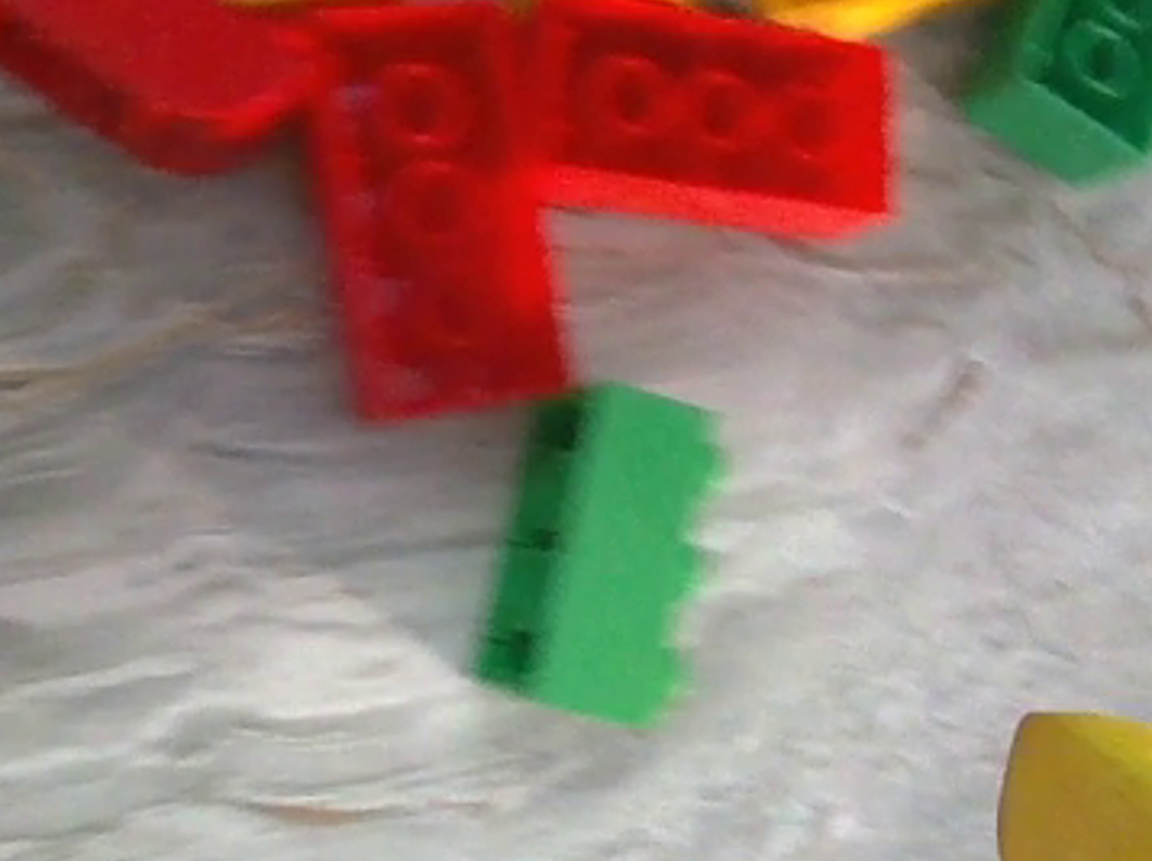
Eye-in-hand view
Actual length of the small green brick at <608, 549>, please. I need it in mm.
47 millimeters
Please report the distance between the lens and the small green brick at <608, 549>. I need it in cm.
18.4 centimeters
